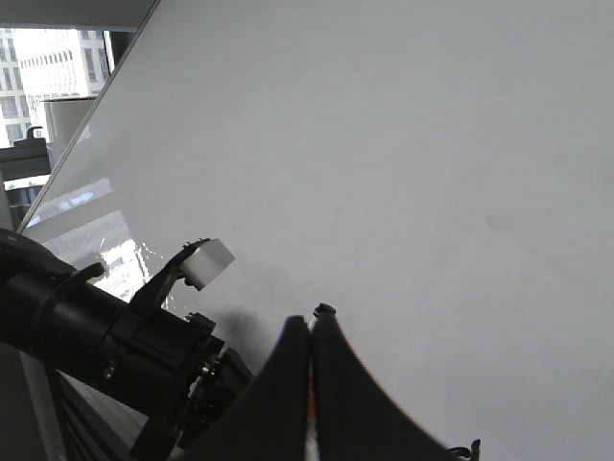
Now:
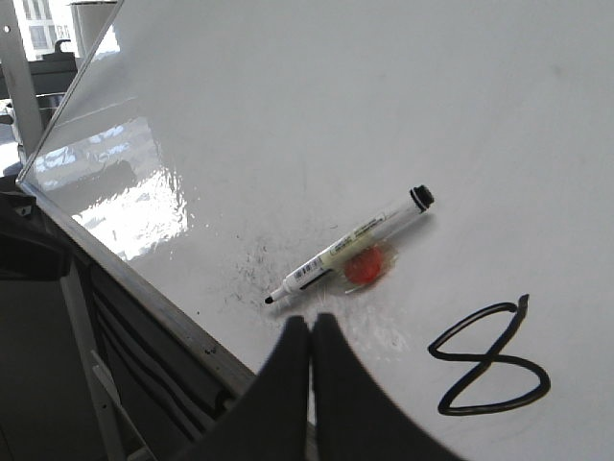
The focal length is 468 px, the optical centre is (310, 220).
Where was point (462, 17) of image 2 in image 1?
[407, 163]
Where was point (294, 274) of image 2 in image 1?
hidden
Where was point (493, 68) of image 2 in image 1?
[435, 214]
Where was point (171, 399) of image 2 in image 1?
out of view
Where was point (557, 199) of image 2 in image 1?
[497, 345]
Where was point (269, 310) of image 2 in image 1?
hidden
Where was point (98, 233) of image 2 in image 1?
hidden
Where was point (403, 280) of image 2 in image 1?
hidden
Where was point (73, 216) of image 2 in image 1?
hidden
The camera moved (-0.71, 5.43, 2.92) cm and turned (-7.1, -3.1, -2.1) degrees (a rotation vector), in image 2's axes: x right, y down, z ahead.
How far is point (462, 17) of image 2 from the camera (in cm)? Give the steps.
Same point in image 1: (407, 163)
Lens distortion: small
Without the rotation = (407, 163) rotated by (7.1, 3.1, 2.1) degrees = (440, 106)
Disparity in y = 106 - 17 = 89 px
Pixels from centre = 106 - 220 = -114 px
Depth = (focal length * move down - pixels from centre * move ahead) / disparity = (468 * 5.43 - (-114) * 2.92) / 89 = (2541.24 - (-332.88)) / 89 = 2874.12 / 89 = 32.3 cm
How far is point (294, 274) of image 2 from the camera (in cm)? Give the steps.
Same point in image 1: hidden, so can't triangulate
Estimated depth: about 32.2 cm
